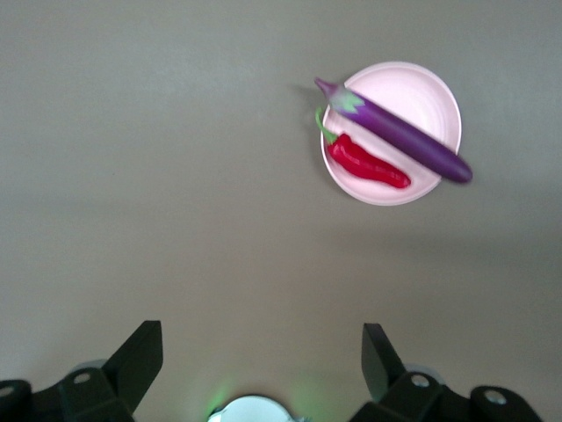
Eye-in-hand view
- the purple eggplant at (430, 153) L-R distance from jaws (m; positive means right): +0.207
- the red chili pepper left or right of hand: right
- the red chili pepper camera distance (m): 0.483
- tool-frame move to the plate at (408, 90) (m; use signs: + is right and down and forward): (+0.187, -0.210, +0.335)
- distance from camera to the purple eggplant (m): 0.455
